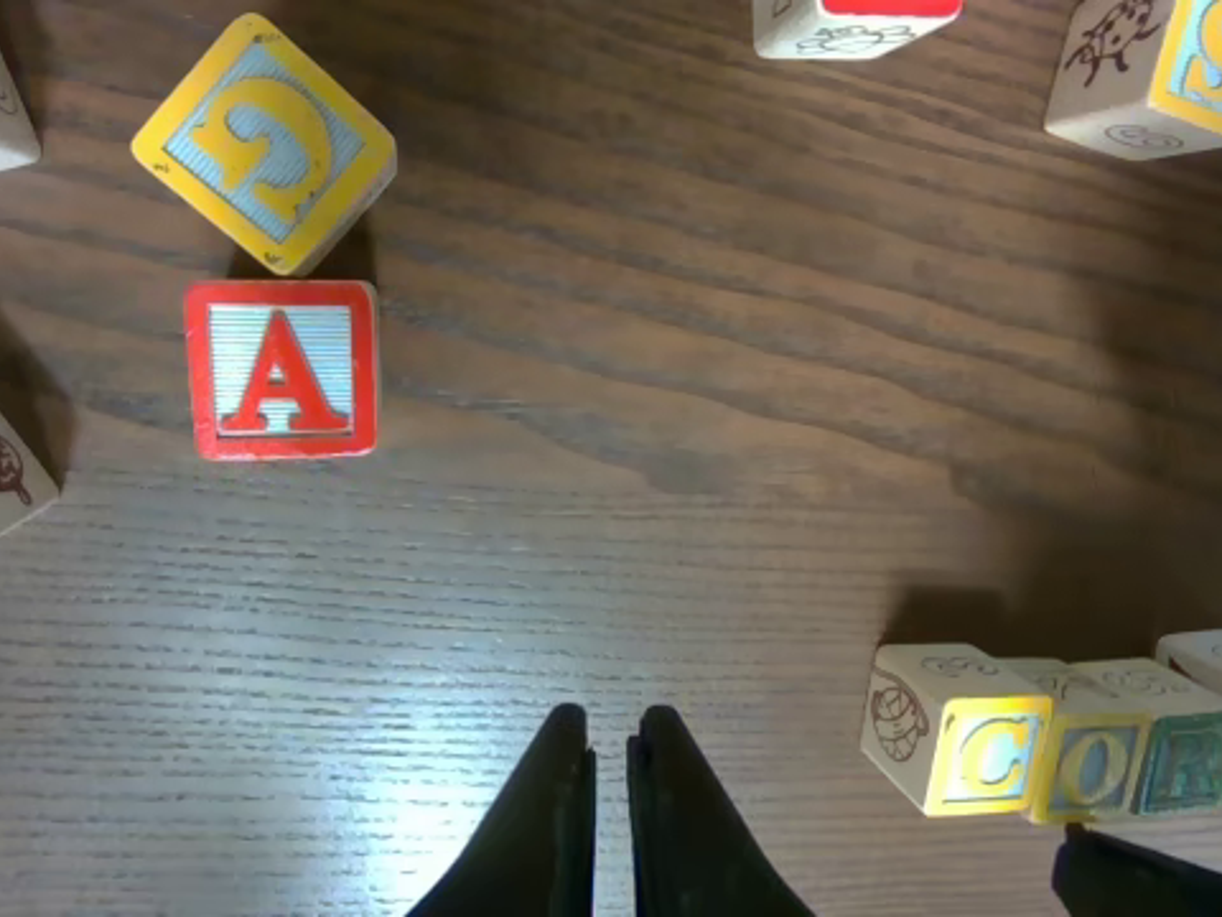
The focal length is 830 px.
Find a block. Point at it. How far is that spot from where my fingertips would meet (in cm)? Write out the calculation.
Where the fingertips would meet: pixel (598, 752), depth ≈ 9.5 cm
Block: pixel (263, 143), depth ≈ 13.2 cm
Forward = object depth − fingertip depth = 13.2 − 9.5 = 3.7 cm
Right of the fingertips ≈ -5.4 cm
Down from the fingertips ≈ -8.4 cm
Distance = √(forward² + right² + down²) = √(3.7² + (-5.4)² + (-8.4)²) = 10.6 cm
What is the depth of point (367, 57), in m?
0.16
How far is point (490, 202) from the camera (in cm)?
17.1
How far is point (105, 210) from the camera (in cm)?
15.5
